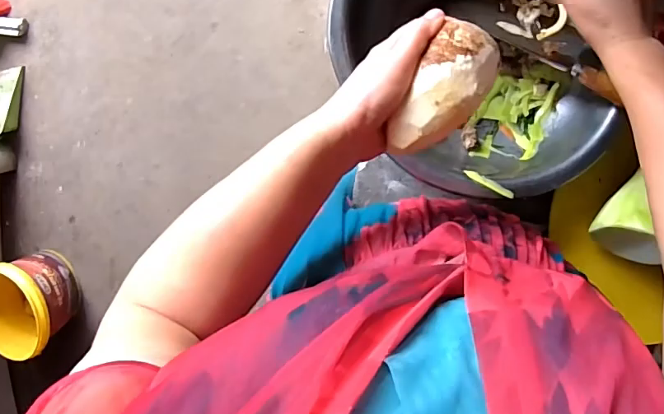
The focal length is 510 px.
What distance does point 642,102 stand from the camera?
330 millimetres

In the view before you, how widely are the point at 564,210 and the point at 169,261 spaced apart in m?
0.527

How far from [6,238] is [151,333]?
5.706 ft

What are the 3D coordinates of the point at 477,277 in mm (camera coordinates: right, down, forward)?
(84, 41, 283)

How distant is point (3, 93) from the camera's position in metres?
1.519

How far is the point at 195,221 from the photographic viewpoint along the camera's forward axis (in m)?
0.362

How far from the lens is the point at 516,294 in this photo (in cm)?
26.8

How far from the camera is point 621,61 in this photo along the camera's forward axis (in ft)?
1.124

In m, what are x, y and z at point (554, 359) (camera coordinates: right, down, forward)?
(0.107, 0.074, 0.222)

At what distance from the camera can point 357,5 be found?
21.75 inches

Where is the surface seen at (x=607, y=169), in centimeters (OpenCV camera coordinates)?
(36.9, -5.7, 61.4)

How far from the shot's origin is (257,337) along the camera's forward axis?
24.9 cm

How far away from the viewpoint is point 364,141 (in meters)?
0.370

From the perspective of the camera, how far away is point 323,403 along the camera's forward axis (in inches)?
8.31
